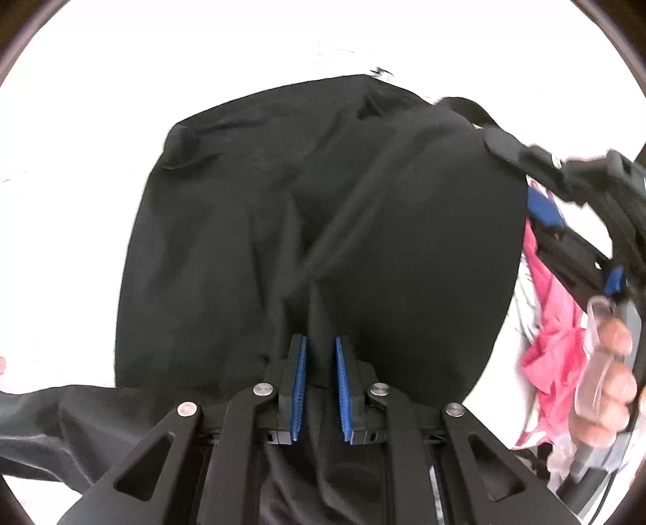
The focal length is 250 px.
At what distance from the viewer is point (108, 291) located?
0.28m

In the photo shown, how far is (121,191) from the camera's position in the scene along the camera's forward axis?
1.065ft

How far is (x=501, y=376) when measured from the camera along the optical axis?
0.866 feet

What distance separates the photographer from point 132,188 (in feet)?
1.08

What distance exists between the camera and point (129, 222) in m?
0.32

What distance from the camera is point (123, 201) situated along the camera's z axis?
32.8 centimetres

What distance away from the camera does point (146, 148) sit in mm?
306

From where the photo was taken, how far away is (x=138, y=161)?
12.34 inches

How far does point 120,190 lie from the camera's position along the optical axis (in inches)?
12.74
